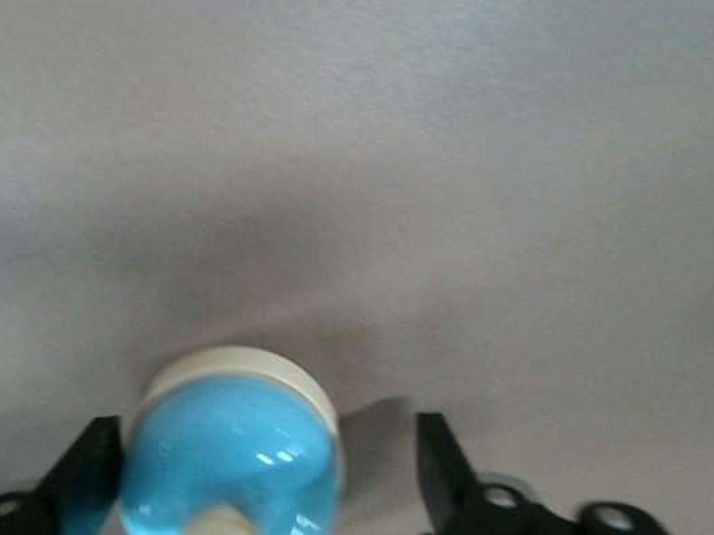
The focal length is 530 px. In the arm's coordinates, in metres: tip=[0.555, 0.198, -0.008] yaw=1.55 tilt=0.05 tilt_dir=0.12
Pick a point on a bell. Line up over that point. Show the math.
Bell: at (232, 471)
Where the gripper would land: (268, 426)
Gap right in the picture ≈ -0.007 m
Gap up in the picture ≈ 0.008 m, after correcting for the viewing angle (in raw pixels, the point is below the landing spot)
Picture right, in the arm's axes = (cos(yaw), sin(yaw)) = (cos(1.55), sin(1.55)) = (0.021, 1.000)
Picture up, in the arm's axes = (-sin(yaw), cos(yaw)) = (-1.000, 0.021)
Move = gap right * picture right + gap up * picture up = -0.007 * (0.021, 1.000) + 0.008 * (-1.000, 0.021) = (-0.008, -0.007) m
New position = tip + move = (0.555, 0.198) + (-0.008, -0.007) = (0.547, 0.191) m
Distance to move = sqrt((-0.008)^2 + (-0.007)^2) = 0.011 m
Lined up before the move (within 0.02 m)? 0.011 < 0.02, so yes
